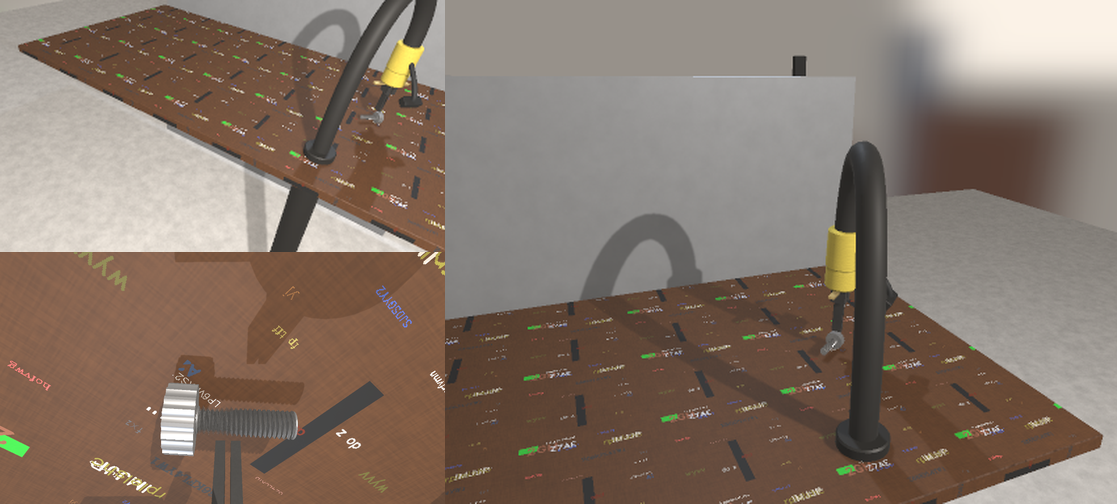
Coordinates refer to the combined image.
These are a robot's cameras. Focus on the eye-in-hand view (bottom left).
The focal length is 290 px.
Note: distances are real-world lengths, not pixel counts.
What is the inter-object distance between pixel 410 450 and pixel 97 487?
0.227 m

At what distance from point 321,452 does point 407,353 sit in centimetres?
8.2

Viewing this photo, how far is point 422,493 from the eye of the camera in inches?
8.65

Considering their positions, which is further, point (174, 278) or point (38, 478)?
point (38, 478)

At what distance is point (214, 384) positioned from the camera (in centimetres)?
16.7

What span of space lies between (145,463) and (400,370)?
6.78 inches

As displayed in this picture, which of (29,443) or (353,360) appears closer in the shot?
(353,360)

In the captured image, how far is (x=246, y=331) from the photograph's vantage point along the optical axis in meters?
0.148

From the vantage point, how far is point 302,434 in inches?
7.37

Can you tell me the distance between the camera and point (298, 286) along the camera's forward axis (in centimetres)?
13.6

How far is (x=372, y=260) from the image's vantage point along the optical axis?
0.423 ft

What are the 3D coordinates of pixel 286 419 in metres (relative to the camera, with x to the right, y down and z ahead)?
(0.034, 0.022, 0.151)

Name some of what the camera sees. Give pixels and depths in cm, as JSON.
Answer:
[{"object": "bolt", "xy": [231, 421], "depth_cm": 15.2}]

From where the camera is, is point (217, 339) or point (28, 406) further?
point (28, 406)

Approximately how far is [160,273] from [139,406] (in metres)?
0.082

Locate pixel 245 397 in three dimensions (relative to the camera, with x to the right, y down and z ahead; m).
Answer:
(0.014, 0.011, 0.171)

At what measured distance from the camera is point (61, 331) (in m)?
0.150

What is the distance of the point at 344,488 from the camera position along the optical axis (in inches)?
8.54
